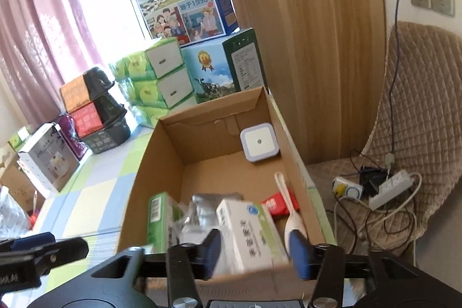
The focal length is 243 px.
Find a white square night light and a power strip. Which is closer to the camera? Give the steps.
White square night light: pixel (259, 143), depth ≈ 46.3 cm
Power strip: pixel (390, 192), depth ≈ 65.2 cm
Comparison: 46.3 < 65.2
Answer: white square night light
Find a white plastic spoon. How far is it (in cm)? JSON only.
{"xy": [289, 208], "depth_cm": 35.8}
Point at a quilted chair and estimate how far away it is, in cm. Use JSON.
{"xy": [440, 123], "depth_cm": 49.5}
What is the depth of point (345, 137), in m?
0.88
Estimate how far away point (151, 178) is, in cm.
37.4
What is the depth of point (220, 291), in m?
0.19
